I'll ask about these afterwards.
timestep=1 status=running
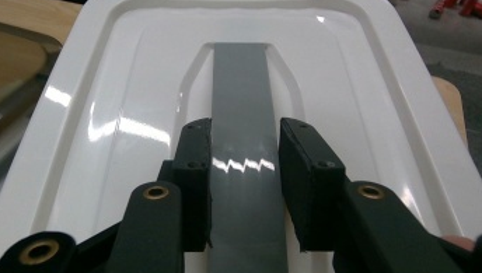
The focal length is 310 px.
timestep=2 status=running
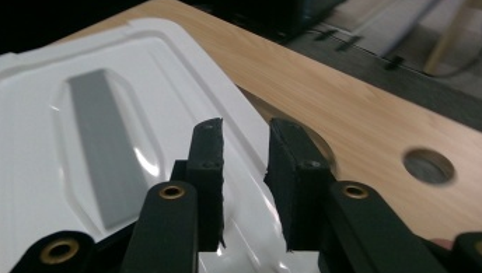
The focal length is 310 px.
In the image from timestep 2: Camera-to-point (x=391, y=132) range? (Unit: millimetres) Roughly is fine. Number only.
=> 362
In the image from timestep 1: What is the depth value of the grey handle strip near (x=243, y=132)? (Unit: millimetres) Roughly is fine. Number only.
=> 110
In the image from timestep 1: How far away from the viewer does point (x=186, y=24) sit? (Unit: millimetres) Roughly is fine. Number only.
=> 176
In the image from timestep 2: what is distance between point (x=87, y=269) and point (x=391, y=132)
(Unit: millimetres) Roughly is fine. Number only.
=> 370
